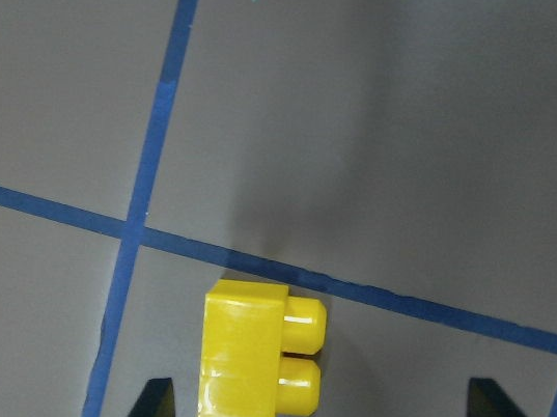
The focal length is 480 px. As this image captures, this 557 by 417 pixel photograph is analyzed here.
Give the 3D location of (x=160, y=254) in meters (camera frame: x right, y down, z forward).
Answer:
(-0.063, 0.025, 0.256)

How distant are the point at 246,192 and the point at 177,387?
11.2cm

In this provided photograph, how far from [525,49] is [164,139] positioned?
0.603ft

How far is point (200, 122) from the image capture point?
24.9 centimetres

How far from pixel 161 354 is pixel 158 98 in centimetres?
13.6

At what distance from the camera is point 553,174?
233mm

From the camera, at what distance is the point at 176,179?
0.826 feet

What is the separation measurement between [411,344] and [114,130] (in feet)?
0.624

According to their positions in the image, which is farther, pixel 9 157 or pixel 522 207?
pixel 9 157

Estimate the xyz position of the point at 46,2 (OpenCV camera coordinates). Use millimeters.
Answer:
(-120, -106, 250)

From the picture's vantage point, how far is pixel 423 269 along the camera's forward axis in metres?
0.242

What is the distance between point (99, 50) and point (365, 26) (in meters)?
0.136

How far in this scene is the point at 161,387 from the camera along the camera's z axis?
0.136m

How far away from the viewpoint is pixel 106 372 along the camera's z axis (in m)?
0.263

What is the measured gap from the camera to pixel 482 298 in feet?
0.789

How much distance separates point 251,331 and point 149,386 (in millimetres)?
90

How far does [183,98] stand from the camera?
249 mm

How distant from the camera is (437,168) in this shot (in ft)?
0.781

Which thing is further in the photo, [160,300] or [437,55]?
[160,300]

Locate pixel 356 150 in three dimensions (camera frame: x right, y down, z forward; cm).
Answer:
(3.9, -2.9, 24.2)
